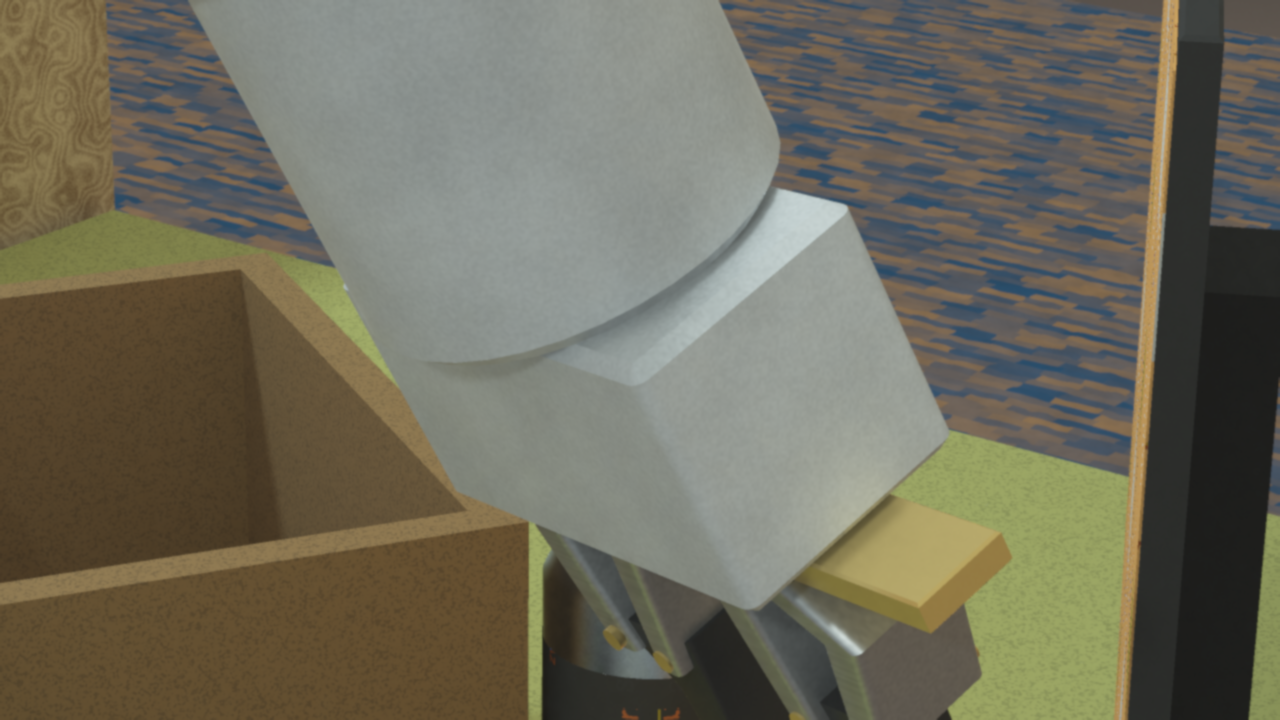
Verify: the surface at (384, 566) has smaller depth from the camera than the surface at (275, 351).
yes
How far away from the viewer does the surface at (877, 239) sit, in cm?
451.2 cm
I'm trying to tell which is farther from the camera, the surface at (534, 628) or the surface at (711, 210).
the surface at (534, 628)
Estimate how far the surface at (877, 239) lies from the surface at (76, 426) in the physical scene. [cm]
337.9 cm
In this picture, how far from the camera is the surface at (1239, 218), in cm?
462.0 cm
